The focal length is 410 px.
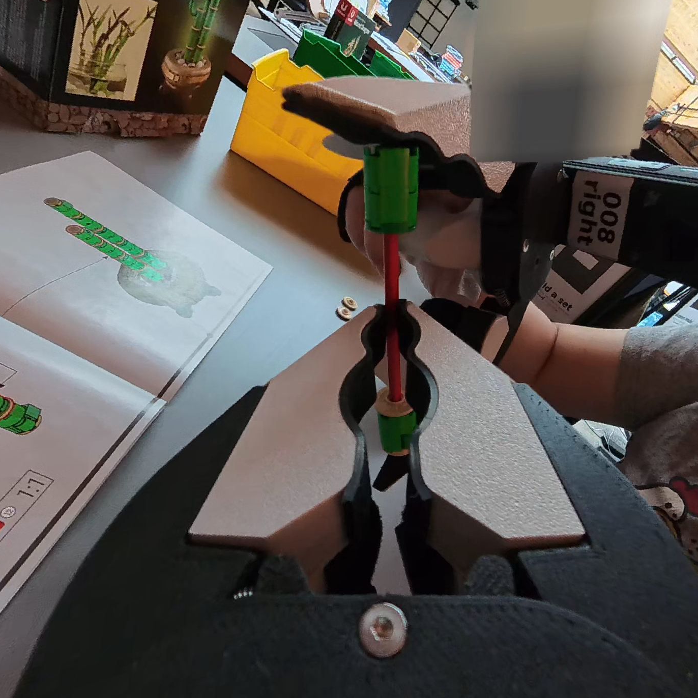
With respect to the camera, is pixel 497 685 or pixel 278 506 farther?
pixel 278 506

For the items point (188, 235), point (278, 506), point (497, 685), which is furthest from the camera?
point (188, 235)

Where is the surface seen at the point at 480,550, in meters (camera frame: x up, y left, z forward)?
(-0.032, -0.021, 0.064)

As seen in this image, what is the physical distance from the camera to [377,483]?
0.176 meters

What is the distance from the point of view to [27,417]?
0.205 meters

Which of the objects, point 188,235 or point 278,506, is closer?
point 278,506

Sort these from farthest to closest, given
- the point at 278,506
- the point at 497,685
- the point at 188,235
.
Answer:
the point at 188,235
the point at 278,506
the point at 497,685

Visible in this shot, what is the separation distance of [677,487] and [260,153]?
0.561 metres

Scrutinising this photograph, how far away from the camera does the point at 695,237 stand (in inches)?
5.91

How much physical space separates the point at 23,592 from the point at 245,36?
1.060 meters

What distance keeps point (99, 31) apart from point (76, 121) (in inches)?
2.90

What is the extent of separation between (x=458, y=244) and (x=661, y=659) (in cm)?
16.7

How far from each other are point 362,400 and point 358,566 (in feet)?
0.583

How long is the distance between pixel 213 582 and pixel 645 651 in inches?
2.29

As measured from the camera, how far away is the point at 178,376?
0.270 metres

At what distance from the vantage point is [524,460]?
0.074 metres

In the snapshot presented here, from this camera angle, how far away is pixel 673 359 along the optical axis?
0.335 meters

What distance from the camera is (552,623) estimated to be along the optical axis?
0.158 feet

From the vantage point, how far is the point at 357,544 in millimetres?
253

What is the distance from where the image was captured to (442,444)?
7.9 cm

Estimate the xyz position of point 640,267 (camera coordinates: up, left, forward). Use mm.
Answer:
(38, -137, 175)

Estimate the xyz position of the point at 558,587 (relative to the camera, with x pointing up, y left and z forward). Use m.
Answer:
(-0.034, -0.030, 0.055)
